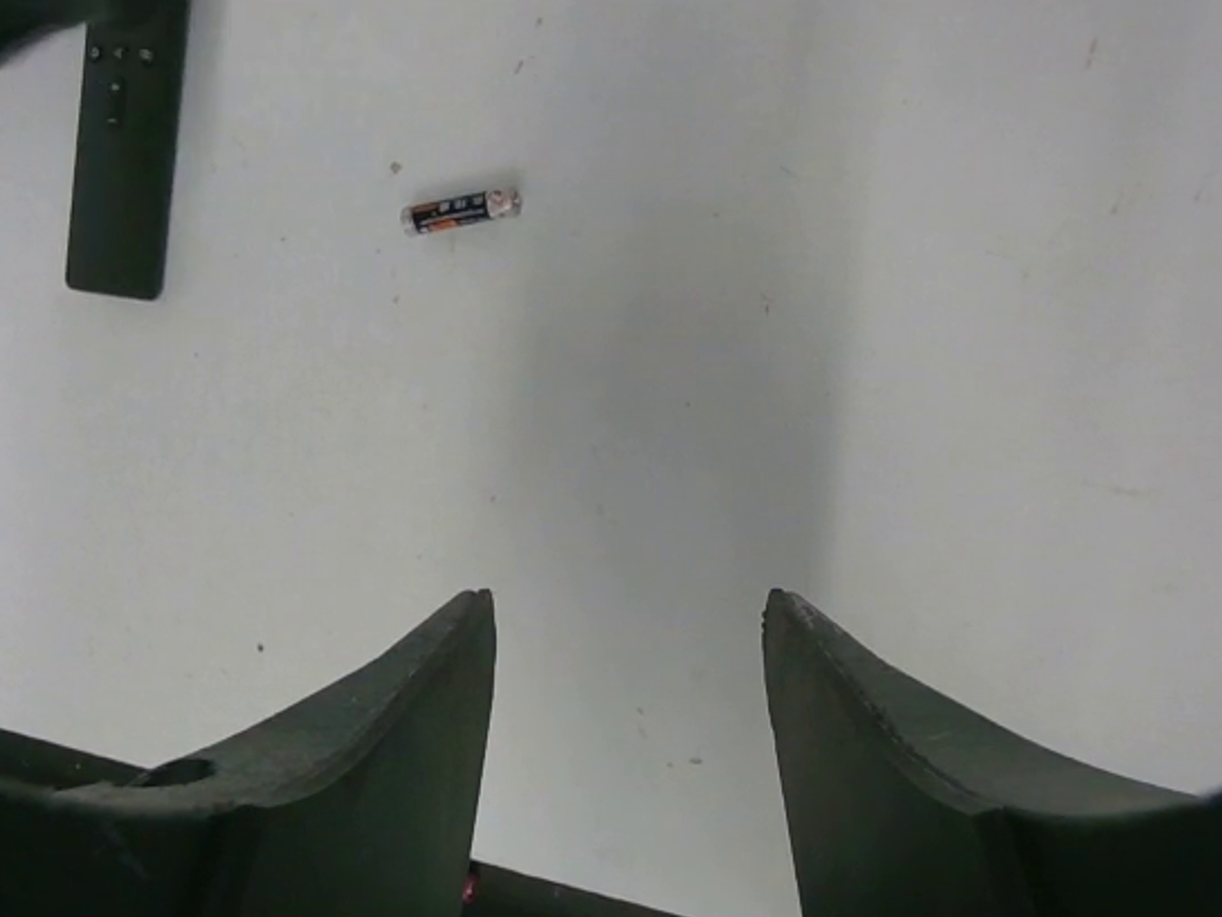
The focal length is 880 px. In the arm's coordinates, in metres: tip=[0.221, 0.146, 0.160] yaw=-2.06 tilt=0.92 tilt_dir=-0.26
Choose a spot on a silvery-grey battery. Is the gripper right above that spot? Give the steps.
Silvery-grey battery: pixel (477, 207)
Where the gripper would land: (767, 561)
Gap right in the picture ≈ -0.095 m
Gap up in the picture ≈ 0.121 m
Picture right, in the arm's axes = (cos(yaw), sin(yaw)) = (cos(-2.06), sin(-2.06)) = (-0.470, -0.883)
Picture up, in the arm's axes = (-sin(yaw), cos(yaw)) = (0.883, -0.470)
Move = gap right × picture right + gap up × picture up = -0.095 × (-0.470, -0.883) + 0.121 × (0.883, -0.470) = (0.151, 0.027) m
Goal = tip + move = (0.221, 0.146) + (0.151, 0.027) = (0.372, 0.173) m
Length of the move = √(0.151² + 0.027²) = 0.153 m
Lined up (within 0.02 m)? 0.153 ≥ 0.02, so no
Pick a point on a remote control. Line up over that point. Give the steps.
Remote control: pixel (133, 79)
Where the gripper would land: (767, 561)
Gap right in the picture ≈ -0.238 m
Gap up in the picture ≈ 0.185 m
Picture right, in the arm's axes = (cos(yaw), sin(yaw)) = (cos(-2.06), sin(-2.06)) = (-0.470, -0.883)
Picture up, in the arm's axes = (-sin(yaw), cos(yaw)) = (0.883, -0.470)
Move = gap right × picture right + gap up × picture up = -0.238 × (-0.470, -0.883) + 0.185 × (0.883, -0.470) = (0.275, 0.123) m
Goal = tip + move = (0.221, 0.146) + (0.275, 0.123) = (0.496, 0.269) m
Length of the move = √(0.275² + 0.123²) = 0.301 m
Lined up before the move (within 0.02 m)? 0.301 ≥ 0.02, so no
